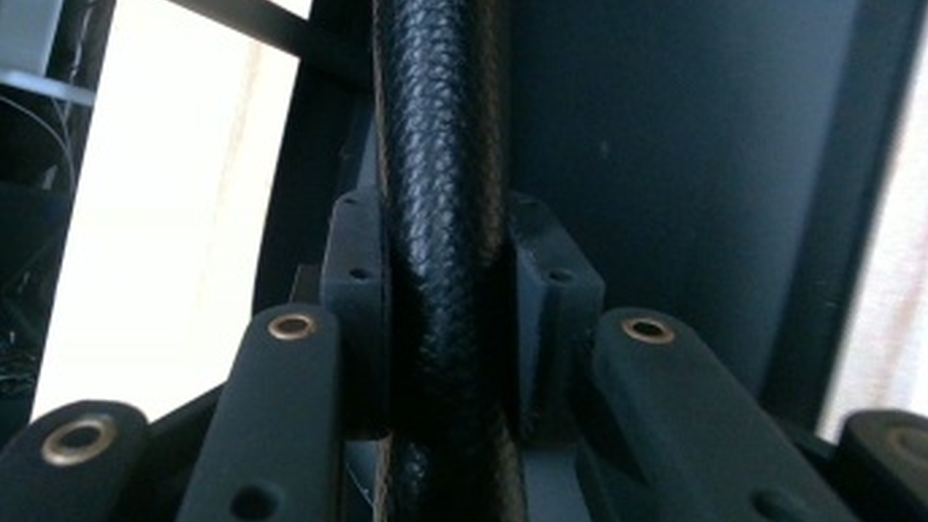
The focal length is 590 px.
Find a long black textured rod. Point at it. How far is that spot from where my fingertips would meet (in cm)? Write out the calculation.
Where the fingertips would meet: pixel (429, 242), depth: about 11.4 cm
Long black textured rod: pixel (453, 480), depth: about 8.3 cm
Ahead = object depth - fingertip depth = 8.3 - 11.4 = -3.1 cm
Right of the fingertips: about 0.1 cm
Down from the fingertips: about 3.2 cm
Total distance = sqrt(ahead^2 + right^2 + down^2) = sqrt((-3.1)^2 + 0.1^2 + 3.2^2) = 4.5 cm
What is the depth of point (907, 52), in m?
0.123
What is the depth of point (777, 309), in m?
0.132
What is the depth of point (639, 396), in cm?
6.0
